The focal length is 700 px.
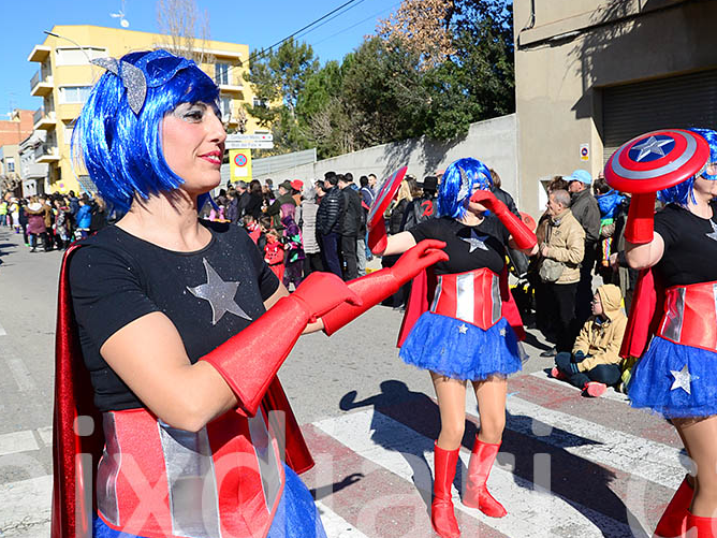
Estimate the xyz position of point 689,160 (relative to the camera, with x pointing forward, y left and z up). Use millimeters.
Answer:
(2459, -1194, 392)

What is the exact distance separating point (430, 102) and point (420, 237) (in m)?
16.6

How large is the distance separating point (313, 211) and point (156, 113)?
436 inches

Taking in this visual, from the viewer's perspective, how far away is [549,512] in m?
3.96

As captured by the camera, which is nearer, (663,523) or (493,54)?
(663,523)

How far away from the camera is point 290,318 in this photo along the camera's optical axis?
147 centimetres

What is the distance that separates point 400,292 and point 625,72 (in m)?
7.16

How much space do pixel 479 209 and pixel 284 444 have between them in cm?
229

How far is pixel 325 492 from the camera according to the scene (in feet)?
14.4

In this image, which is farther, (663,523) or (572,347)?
(572,347)

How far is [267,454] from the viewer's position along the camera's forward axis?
1808 millimetres

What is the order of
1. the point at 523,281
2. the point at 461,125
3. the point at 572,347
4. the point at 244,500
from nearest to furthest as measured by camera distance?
1. the point at 244,500
2. the point at 572,347
3. the point at 523,281
4. the point at 461,125

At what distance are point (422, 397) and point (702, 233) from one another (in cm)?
371

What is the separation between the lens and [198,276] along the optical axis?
1.71 m

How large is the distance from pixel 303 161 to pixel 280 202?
1676 cm

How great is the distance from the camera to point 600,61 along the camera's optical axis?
563 inches

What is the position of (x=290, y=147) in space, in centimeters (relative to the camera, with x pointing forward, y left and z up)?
(3826, 366, 655)

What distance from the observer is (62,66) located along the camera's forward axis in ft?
182

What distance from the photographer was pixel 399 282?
70.1 inches

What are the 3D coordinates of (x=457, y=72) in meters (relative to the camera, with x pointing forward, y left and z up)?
(19.93, -2.84, 5.60)

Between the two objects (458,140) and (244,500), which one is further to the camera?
(458,140)

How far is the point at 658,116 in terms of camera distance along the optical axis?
13629mm

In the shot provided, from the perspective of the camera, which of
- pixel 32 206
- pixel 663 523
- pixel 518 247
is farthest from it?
pixel 32 206
